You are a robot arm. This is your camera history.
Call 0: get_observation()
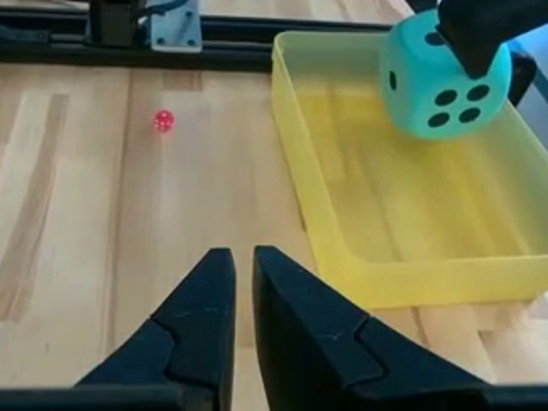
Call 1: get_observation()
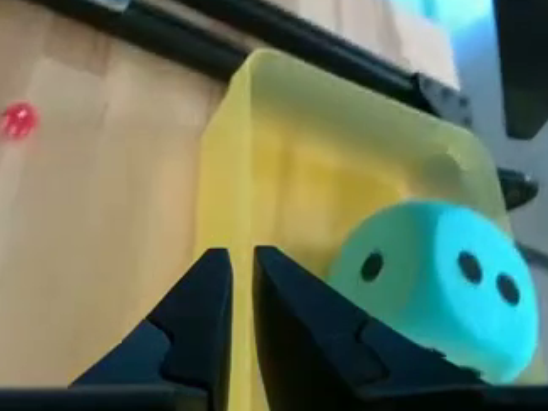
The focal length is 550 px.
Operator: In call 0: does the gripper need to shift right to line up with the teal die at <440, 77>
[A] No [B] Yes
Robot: B
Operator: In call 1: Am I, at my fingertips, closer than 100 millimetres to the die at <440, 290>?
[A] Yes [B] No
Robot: B
